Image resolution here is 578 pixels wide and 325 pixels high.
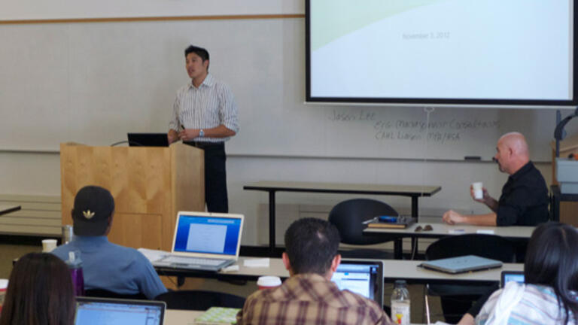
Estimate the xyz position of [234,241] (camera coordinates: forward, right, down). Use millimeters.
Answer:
(3748, -297, 432)

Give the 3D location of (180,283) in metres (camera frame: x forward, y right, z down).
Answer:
(4.88, -0.77, 0.86)

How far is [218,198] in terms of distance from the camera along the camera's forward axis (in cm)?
596

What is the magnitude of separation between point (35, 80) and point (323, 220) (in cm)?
571

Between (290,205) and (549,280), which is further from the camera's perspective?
(290,205)

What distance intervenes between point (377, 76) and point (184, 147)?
1920 millimetres

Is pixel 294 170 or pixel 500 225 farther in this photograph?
pixel 294 170

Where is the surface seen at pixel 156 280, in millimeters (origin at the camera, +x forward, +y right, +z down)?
(2979, -571, 509)

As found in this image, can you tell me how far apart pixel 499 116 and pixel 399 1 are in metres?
1.36

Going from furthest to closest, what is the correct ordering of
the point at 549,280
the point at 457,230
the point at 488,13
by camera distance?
the point at 488,13, the point at 457,230, the point at 549,280

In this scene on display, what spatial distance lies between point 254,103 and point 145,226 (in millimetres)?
2052

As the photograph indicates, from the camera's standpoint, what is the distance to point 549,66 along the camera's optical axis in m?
5.60

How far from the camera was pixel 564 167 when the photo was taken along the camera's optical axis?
451 centimetres

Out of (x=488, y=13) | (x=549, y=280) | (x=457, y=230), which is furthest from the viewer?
(x=488, y=13)

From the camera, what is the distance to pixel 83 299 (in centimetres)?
229

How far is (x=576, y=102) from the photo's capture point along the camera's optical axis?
555cm

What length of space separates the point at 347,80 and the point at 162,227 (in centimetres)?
222

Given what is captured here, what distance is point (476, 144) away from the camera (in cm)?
619

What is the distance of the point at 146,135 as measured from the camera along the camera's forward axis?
545 centimetres

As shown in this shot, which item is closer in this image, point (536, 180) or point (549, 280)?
point (549, 280)

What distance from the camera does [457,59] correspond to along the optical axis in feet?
19.2

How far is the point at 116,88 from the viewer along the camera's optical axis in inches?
272

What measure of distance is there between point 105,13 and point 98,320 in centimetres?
514
